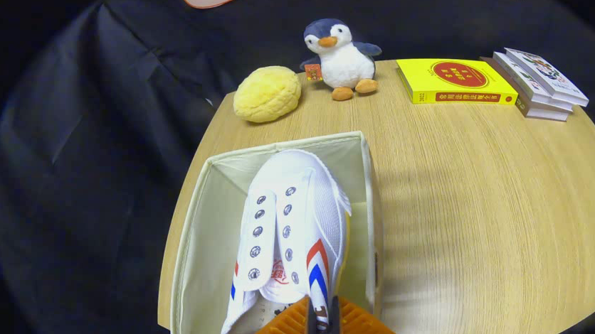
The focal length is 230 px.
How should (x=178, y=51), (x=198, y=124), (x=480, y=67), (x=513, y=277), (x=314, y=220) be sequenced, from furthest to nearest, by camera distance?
(x=198, y=124)
(x=178, y=51)
(x=480, y=67)
(x=513, y=277)
(x=314, y=220)

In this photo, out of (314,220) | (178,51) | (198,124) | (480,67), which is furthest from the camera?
(198,124)

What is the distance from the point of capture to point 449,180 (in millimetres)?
310

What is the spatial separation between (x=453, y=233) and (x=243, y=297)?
0.938 ft

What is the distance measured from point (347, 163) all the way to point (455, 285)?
0.761 feet

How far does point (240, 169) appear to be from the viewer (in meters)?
0.28

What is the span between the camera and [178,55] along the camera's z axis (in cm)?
72.6

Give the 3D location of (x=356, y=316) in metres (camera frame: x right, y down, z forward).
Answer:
(0.030, 0.090, 0.096)

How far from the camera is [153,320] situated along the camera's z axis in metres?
0.59

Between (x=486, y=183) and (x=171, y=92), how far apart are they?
1012 mm

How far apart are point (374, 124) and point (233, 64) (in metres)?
0.66

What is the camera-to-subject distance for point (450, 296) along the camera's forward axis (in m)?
0.21

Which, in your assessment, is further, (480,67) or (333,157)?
(480,67)

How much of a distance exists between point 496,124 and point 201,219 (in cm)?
53.2

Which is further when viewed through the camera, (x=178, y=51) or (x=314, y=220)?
(x=178, y=51)

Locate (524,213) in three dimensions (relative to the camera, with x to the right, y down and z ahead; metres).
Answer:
(0.343, 0.062, 0.224)

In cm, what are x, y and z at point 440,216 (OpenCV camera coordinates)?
(20.4, 7.5, 28.2)

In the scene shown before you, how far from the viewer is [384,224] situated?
0.31m

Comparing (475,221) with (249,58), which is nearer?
(475,221)

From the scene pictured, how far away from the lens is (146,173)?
0.78 m

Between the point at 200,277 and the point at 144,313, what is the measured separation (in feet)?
2.50

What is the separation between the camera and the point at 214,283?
237mm

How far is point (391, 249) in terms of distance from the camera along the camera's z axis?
11.09 inches
